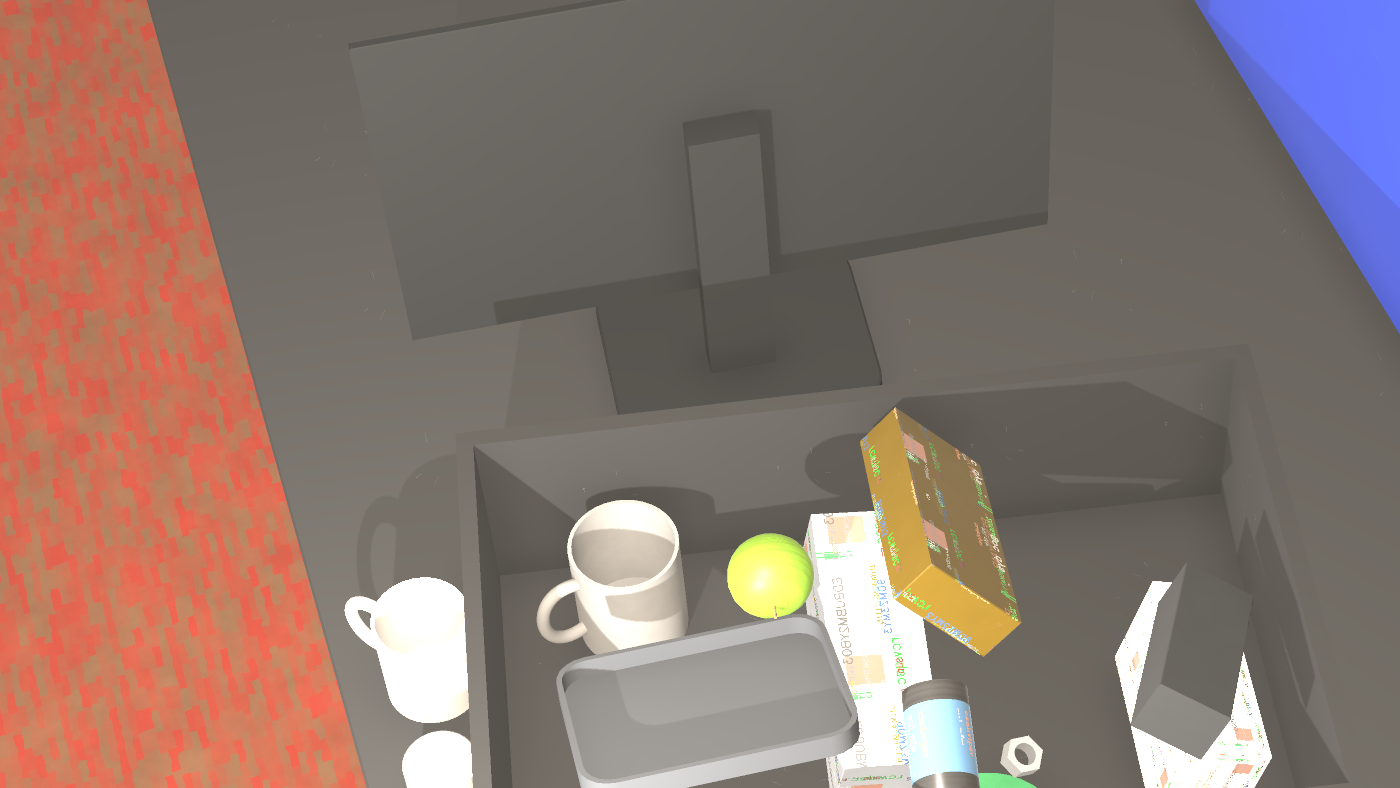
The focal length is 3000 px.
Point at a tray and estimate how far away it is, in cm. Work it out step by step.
Position in the image: (708, 706)
Edges: (568, 736), (845, 678)
Span in the image = √((845 - 568)² + (736 - 678)²) = 283 px
True span ≈ 20.0 cm
Distance = focal length × true span / span in the image = 3000 × 20.0 / 283 = 212.0 cm
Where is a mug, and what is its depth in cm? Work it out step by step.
Position in the image: (418, 646)
Edges: (397, 584), (440, 721)
Span in the image = √((440 - 397)² + (721 - 584)²) = 144 px
True span ≈ 11.0 cm
Distance = focal length × true span / span in the image = 3000 × 11.0 / 144 = 229.2 cm
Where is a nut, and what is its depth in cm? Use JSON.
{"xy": [1030, 752], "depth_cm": 219.8}
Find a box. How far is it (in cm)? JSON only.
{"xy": [866, 645], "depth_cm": 216.3}
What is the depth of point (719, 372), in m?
2.478
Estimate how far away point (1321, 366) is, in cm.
245.2
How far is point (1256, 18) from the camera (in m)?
2.590
